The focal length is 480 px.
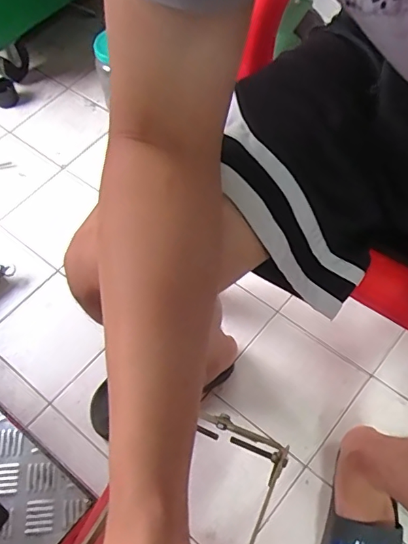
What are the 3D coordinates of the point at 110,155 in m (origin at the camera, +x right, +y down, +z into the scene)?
(-0.061, -0.075, 0.316)

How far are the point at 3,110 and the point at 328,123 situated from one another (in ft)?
3.334

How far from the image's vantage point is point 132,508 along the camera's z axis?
9.00 inches

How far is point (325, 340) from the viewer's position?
34.41 inches

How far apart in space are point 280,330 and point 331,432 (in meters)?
0.201

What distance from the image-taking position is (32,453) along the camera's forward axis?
1.932 ft

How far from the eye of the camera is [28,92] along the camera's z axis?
1209mm

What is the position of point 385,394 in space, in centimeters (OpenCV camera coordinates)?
(30.7, 20.9, 81.0)

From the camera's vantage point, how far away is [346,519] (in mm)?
660

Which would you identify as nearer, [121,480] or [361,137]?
[121,480]

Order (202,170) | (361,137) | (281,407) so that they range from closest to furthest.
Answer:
(202,170) → (361,137) → (281,407)

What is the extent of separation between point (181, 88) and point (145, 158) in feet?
0.149

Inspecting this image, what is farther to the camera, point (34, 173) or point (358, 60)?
point (34, 173)

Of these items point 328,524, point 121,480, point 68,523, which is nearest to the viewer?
point 121,480

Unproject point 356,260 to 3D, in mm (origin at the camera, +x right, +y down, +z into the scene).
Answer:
(149, -10, 480)

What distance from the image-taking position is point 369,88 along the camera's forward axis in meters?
0.416

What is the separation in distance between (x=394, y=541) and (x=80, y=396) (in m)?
0.527

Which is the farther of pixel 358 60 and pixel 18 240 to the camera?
pixel 18 240

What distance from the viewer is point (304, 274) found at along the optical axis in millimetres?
450

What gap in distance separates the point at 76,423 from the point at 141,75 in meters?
0.645

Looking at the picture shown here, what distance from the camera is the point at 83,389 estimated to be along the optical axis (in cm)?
81.0

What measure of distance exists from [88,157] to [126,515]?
1.043 metres

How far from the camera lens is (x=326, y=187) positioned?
0.433m
